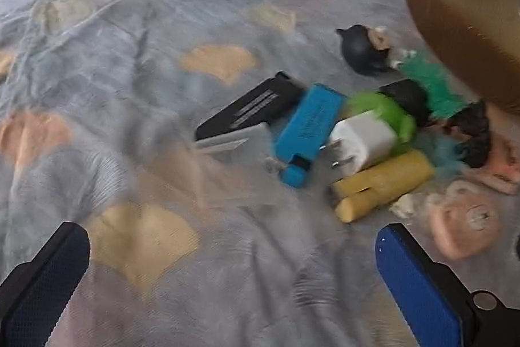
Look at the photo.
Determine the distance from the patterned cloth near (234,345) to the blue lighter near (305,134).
Approx. 12.0 centimeters

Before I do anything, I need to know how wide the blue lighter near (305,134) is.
Approx. 2.4 centimeters

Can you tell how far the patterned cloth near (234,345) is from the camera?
Approx. 12.6 centimeters

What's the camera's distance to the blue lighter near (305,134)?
Approx. 19.9 centimeters

